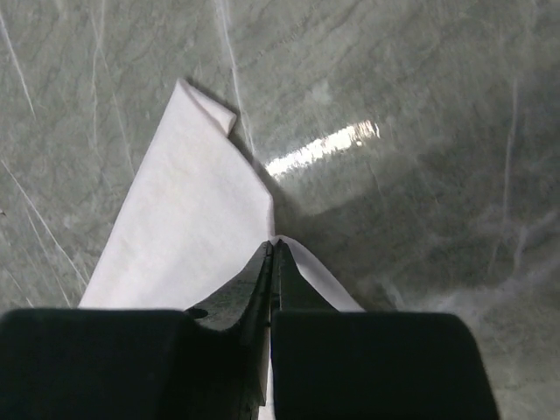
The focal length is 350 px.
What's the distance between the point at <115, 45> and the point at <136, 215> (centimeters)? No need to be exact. ~9 centimeters
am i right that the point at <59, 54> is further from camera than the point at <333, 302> Yes
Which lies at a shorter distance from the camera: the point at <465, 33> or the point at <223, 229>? The point at <465, 33>
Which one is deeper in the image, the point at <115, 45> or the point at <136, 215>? The point at <136, 215>
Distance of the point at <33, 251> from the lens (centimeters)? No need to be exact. ~26 centimeters
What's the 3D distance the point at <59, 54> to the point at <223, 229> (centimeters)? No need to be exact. ~13 centimeters
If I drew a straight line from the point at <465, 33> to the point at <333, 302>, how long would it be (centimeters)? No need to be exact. ~11 centimeters
